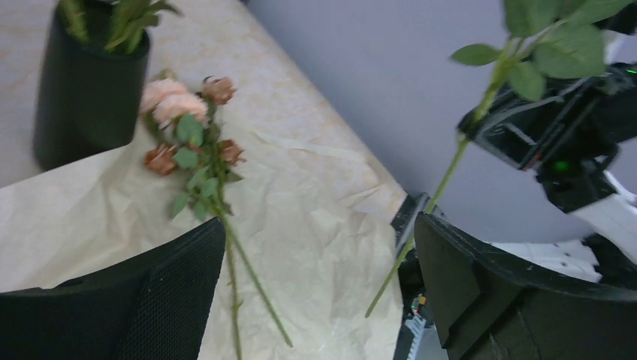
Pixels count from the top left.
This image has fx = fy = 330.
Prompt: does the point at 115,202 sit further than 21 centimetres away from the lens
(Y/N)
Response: Y

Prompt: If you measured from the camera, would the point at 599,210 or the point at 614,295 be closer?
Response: the point at 614,295

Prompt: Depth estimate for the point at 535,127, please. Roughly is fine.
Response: 27 centimetres

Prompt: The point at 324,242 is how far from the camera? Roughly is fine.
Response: 57 centimetres

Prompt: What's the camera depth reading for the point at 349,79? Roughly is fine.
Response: 84 centimetres

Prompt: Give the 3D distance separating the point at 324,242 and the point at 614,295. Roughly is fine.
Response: 53 centimetres

